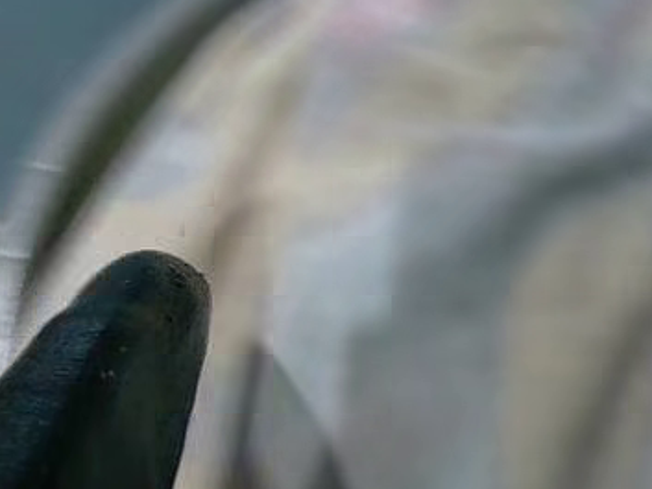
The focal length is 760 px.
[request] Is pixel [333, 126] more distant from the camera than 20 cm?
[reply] No
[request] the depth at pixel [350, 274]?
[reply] 12.1 cm
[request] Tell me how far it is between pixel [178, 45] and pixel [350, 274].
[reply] 15.7 cm
